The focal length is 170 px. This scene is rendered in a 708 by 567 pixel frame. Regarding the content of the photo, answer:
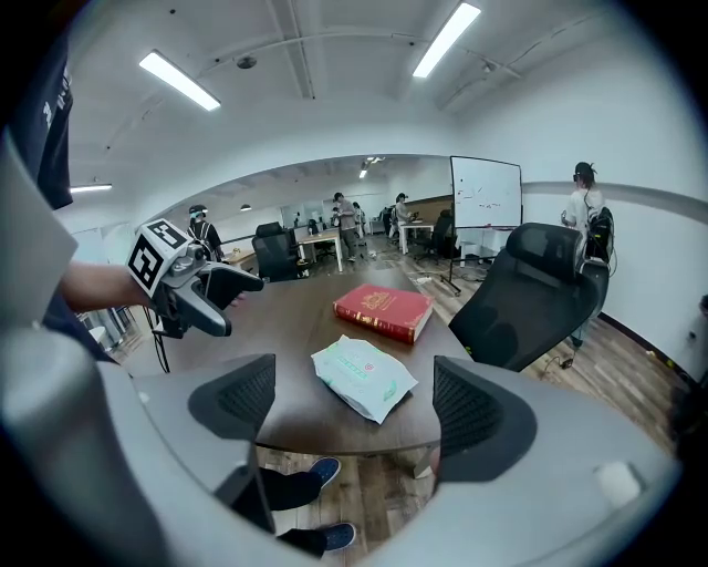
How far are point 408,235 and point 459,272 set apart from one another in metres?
2.135

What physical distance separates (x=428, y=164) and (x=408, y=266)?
9.350 ft

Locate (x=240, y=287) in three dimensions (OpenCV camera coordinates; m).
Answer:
(-0.203, 0.018, 0.265)

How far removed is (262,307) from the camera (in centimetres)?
67.5

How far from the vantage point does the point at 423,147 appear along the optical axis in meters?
2.593

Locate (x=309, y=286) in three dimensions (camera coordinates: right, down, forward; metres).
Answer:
(-0.232, 0.046, 0.849)

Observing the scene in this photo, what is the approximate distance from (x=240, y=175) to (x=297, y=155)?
3.754 ft

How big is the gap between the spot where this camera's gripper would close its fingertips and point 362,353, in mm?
259

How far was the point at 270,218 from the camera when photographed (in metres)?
4.177

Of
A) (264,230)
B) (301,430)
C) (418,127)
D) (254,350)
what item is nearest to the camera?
(301,430)

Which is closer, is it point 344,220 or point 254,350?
point 254,350

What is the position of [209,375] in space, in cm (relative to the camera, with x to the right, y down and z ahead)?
(-5.2, 3.6, 4.4)

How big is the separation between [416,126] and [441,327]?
12.337 ft

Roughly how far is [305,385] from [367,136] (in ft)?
11.619

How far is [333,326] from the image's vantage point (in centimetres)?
50.6

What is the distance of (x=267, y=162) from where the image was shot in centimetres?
248.9

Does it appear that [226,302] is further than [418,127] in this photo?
No

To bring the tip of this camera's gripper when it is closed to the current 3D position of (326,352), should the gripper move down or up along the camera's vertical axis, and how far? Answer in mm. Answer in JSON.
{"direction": "down", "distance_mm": 121}

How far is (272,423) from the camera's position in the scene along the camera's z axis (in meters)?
0.228

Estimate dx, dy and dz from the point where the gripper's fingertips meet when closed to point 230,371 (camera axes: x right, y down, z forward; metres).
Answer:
(-0.041, -0.016, -0.055)

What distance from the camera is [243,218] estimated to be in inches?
159.33

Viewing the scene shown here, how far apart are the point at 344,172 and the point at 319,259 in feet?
8.711

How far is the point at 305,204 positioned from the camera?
14.092ft

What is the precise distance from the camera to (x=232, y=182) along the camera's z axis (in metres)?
2.596

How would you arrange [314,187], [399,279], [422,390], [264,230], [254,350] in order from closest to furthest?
[422,390] < [254,350] < [399,279] < [264,230] < [314,187]

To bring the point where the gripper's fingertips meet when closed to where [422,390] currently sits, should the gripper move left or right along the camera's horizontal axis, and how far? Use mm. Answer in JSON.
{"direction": "right", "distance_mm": 136}

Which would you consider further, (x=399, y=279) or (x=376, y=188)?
(x=376, y=188)
